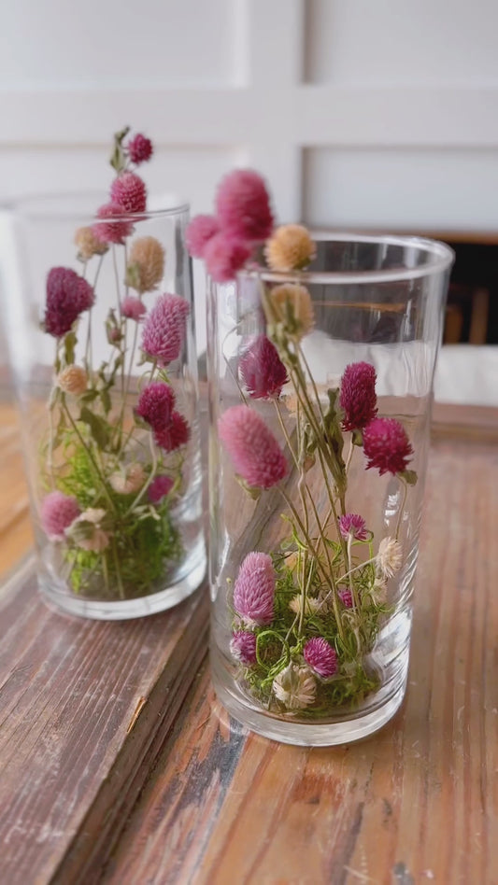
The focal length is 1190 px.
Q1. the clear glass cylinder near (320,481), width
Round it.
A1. Approx. 0.08 meters.

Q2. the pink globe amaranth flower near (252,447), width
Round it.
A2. Approx. 0.02 meters.

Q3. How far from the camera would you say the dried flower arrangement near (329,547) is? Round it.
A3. Approx. 0.49 meters.

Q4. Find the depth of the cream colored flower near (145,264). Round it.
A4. Approx. 0.54 meters.

